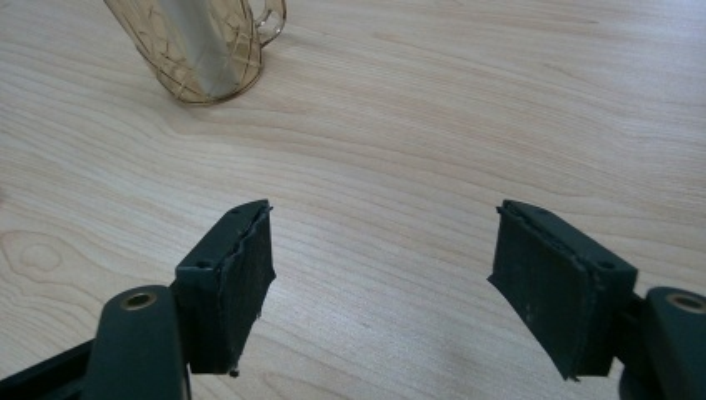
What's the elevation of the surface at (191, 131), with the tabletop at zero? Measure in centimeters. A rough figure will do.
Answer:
about 0 centimetres
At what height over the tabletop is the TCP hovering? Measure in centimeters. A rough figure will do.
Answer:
about 5 centimetres
